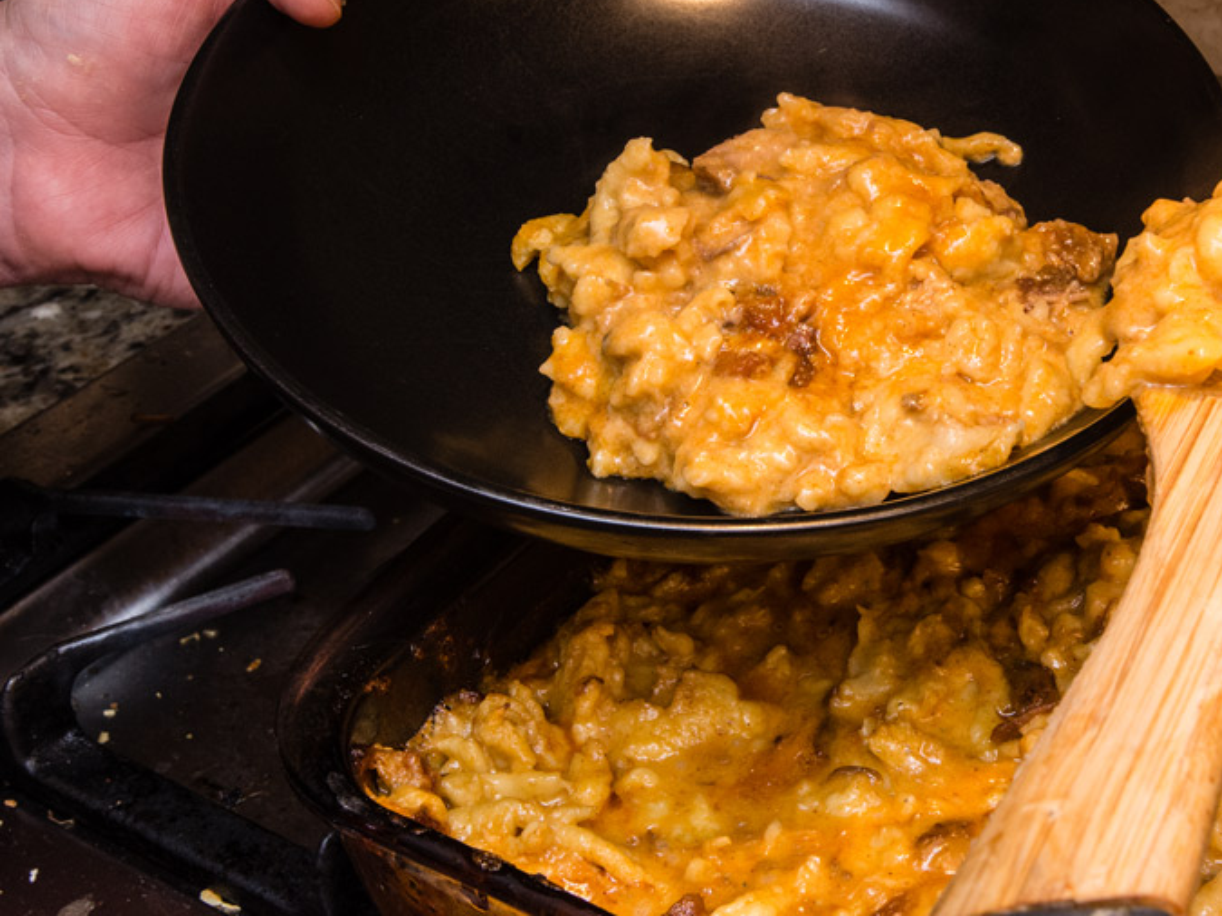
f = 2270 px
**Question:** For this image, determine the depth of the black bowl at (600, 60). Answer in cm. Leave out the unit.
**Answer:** 47.7

